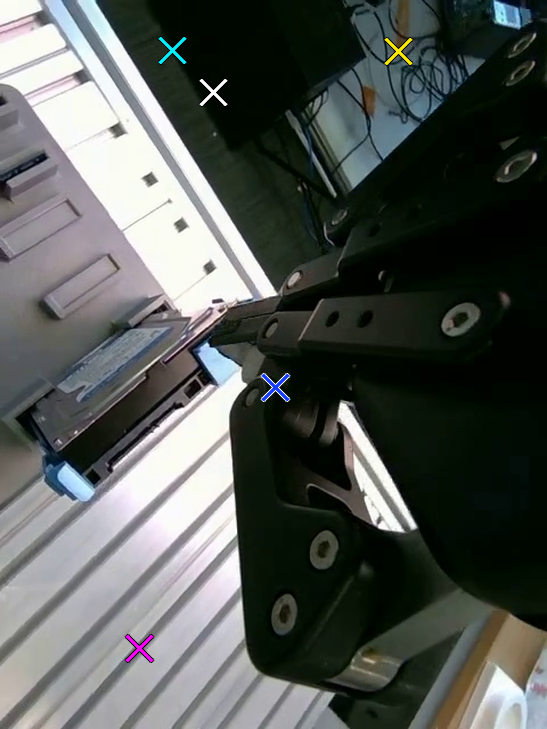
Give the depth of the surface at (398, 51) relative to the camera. 143.9 cm
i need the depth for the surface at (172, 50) 115.4 cm
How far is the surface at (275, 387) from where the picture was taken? 11.5 cm
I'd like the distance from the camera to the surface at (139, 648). 34.8 cm
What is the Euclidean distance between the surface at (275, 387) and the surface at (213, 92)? 128.9 cm
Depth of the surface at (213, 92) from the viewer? 117.3 cm
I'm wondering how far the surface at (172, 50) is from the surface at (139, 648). 132.1 cm
